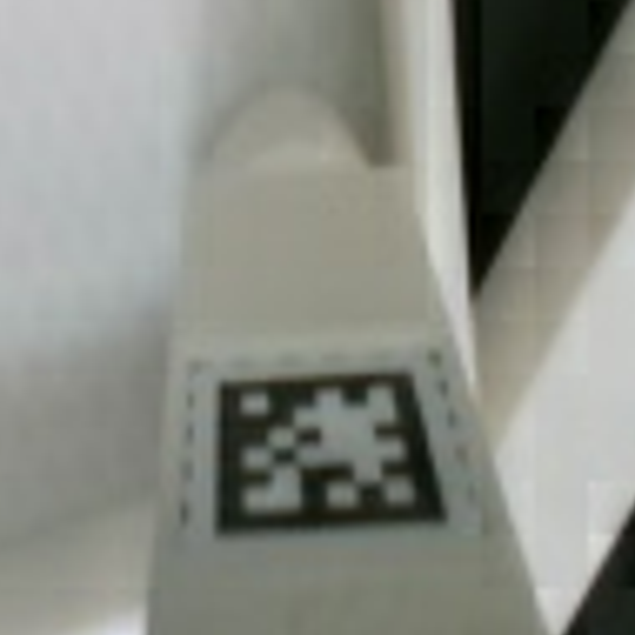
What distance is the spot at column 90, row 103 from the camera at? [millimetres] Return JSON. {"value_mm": 172}
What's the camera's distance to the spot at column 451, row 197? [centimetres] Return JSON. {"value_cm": 16.9}
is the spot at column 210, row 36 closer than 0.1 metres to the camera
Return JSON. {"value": false}
